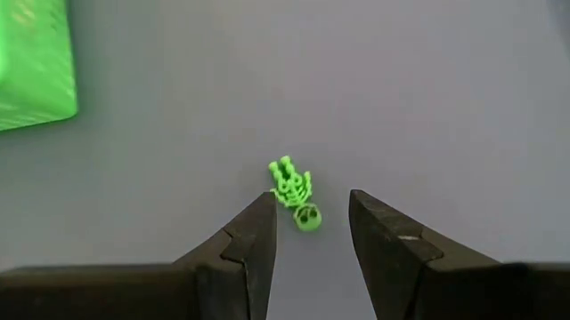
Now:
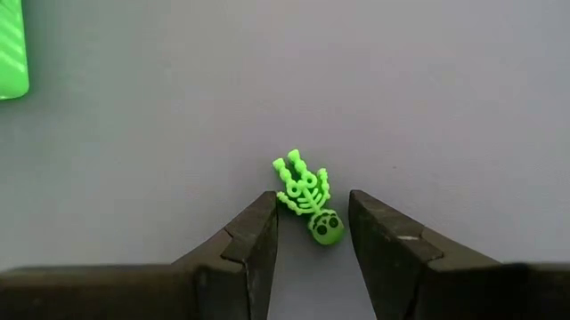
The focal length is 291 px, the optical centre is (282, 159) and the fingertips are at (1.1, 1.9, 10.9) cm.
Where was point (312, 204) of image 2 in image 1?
[297, 198]
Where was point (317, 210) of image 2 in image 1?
[301, 203]
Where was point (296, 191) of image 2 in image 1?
[285, 188]
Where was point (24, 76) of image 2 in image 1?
[76, 101]
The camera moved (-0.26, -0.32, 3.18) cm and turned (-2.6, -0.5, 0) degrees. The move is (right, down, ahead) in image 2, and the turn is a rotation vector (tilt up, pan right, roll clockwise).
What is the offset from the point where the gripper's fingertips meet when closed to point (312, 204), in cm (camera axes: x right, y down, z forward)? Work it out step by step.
In image 1: (297, 198)
Lens distortion: small
Corrected for the turn = (297, 198) rotated by (2.6, 0.5, 0) degrees = (299, 185)
Parallax in y = 185 - 204 = -19 px
Pixels from centre = 185 - 159 = 26 px
Depth = (focal length × move down - pixels from centre × move ahead) / parallax = (291 × (-0.32) - 26 × 3.18) / (-19) = (-93.12 - 82.68) / (-19) = -175.8 / (-19) = 9.3 cm
Right of the camera = (x - centre x) × depth / focal length = (312 - 282) × 9.3 / 291 = 1.0 cm
Down from the camera = (y - centre y) × depth / focal length = (204 - 159) × 9.3 / 291 = 1.4 cm
From the fingertips = (right, down, depth) - fingertips = (1.0, 1.4, 9.3) - (1.1, 1.9, 10.9) = (-0.1, -0.5, -1.6) cm
Between the fingers? yes
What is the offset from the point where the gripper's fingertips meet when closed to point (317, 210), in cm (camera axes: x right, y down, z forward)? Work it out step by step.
In image 1: (301, 203)
Lens distortion: small
Corrected for the turn = (301, 203) rotated by (2.6, 0.5, 0) degrees = (303, 190)
Parallax in y = 190 - 210 = -20 px
Pixels from centre = 190 - 159 = 31 px
Depth = (focal length × move down - pixels from centre × move ahead) / parallax = (291 × (-0.32) - 31 × 3.18) / (-20) = (-93.12 - 98.58) / (-20) = -191.7 / (-20) = 9.6 cm
Right of the camera = (x - centre x) × depth / focal length = (317 - 282) × 9.6 / 291 = 1.2 cm
Down from the camera = (y - centre y) × depth / focal length = (210 - 159) × 9.6 / 291 = 1.7 cm
From the fingertips = (right, down, depth) - fingertips = (1.2, 1.7, 9.6) - (1.1, 1.9, 10.9) = (0.1, -0.2, -1.3) cm
Between the fingers? yes
